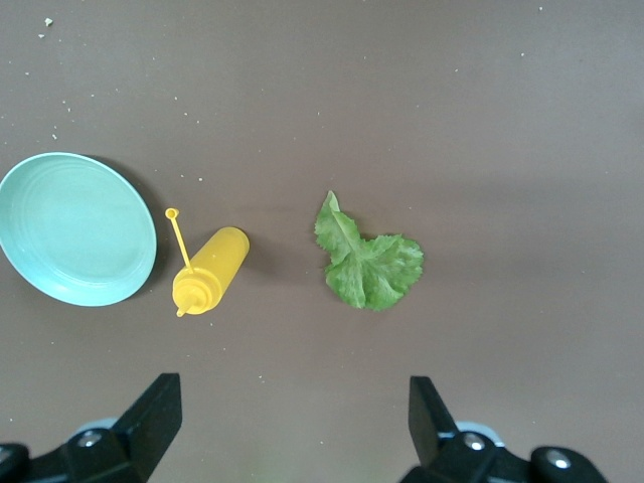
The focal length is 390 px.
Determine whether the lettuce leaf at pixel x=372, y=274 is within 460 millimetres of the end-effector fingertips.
Yes.
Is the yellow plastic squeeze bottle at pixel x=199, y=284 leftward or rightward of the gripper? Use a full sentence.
With respect to the fingers, the yellow plastic squeeze bottle at pixel x=199, y=284 is located on the left.
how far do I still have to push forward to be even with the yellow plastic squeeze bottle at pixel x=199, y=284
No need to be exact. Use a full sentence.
Projected onto the approach axis, the distance from the fingertips to the yellow plastic squeeze bottle at pixel x=199, y=284 comes to 20 centimetres.
